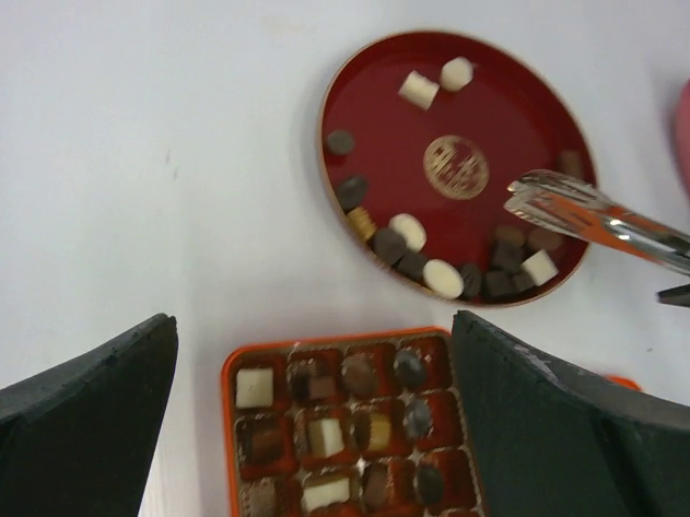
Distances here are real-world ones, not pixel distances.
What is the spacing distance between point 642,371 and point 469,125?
303 mm

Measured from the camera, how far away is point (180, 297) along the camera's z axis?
0.376m

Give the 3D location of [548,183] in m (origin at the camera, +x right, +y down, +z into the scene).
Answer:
(0.132, -0.049, 0.315)

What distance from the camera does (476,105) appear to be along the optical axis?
520mm

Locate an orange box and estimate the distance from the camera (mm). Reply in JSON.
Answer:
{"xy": [227, 369], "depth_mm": 320}

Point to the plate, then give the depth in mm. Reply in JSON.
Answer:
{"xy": [505, 96], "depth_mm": 536}

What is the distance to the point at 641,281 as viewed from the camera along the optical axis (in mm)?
515

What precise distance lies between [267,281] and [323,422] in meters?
0.125

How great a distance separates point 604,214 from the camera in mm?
317

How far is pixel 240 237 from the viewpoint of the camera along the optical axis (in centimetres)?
40.5

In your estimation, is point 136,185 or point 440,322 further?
point 440,322

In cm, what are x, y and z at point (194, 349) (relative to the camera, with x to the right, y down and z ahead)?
(-12.0, 7.2, 36.7)

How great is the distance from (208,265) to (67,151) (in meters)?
0.154

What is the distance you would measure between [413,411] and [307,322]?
11.1 centimetres

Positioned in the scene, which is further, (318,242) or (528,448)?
(318,242)

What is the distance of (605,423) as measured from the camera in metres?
0.072

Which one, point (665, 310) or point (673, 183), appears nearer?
point (665, 310)

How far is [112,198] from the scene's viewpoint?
384mm

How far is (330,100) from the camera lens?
0.450 meters
